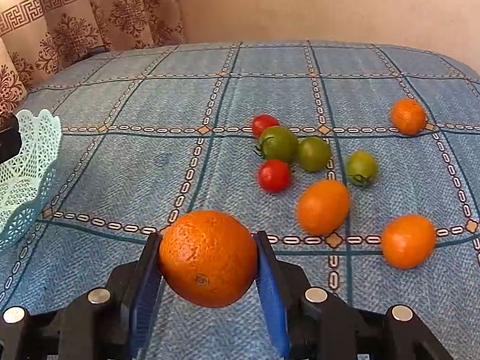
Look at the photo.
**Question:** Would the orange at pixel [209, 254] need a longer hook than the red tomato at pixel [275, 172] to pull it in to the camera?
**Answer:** no

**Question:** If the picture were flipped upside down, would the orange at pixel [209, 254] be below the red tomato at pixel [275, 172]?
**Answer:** no

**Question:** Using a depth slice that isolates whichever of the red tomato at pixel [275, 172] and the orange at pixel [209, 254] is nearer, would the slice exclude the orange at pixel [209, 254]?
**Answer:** no

